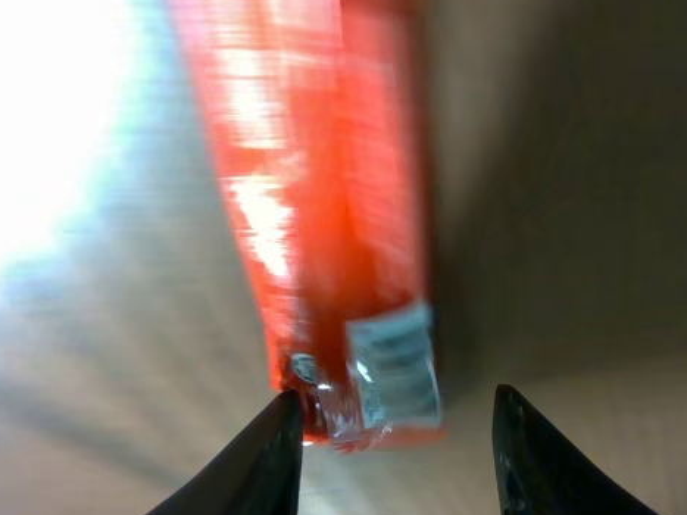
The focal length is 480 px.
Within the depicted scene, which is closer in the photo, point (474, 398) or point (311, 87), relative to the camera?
point (311, 87)

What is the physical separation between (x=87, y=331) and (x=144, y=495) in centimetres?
4.5

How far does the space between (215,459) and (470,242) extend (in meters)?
0.05

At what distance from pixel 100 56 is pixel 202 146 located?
0.02 metres

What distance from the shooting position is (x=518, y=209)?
82mm

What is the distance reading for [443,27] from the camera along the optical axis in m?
0.07

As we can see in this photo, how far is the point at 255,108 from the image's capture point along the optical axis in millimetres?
69

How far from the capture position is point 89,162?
0.07 metres

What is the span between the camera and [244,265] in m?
0.08

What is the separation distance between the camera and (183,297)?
0.09 meters

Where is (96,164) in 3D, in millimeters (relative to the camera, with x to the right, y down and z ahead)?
(-36, -14, 73)

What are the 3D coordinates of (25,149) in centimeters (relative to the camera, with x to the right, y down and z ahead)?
(-4.4, -1.5, 7.1)

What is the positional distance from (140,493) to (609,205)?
0.12 meters

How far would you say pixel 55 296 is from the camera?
0.08 meters

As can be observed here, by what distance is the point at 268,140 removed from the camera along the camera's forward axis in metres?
0.07

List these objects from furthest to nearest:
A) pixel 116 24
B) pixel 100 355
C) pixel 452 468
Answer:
pixel 452 468 → pixel 100 355 → pixel 116 24

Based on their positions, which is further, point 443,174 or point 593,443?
point 593,443

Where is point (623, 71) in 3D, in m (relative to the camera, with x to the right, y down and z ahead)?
(0.044, -0.030, 0.071)

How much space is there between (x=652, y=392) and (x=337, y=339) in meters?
0.08

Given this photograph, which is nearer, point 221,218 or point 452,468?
point 221,218

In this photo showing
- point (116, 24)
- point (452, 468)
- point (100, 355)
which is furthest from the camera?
point (452, 468)

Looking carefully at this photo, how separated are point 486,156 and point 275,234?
0.04 m

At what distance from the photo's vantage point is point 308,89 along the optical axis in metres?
0.07
